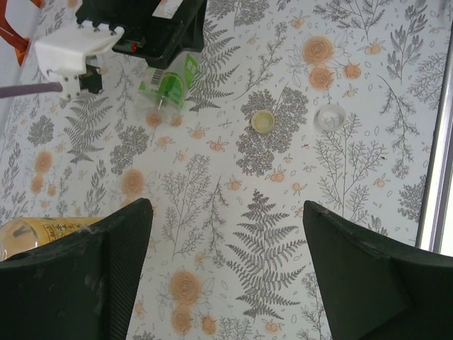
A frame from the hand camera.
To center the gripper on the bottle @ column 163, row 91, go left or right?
Left.

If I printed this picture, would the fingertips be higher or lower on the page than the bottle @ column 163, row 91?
Lower.

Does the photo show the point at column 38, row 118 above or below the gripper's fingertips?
Above.

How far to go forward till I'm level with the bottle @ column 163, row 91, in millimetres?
236 mm.

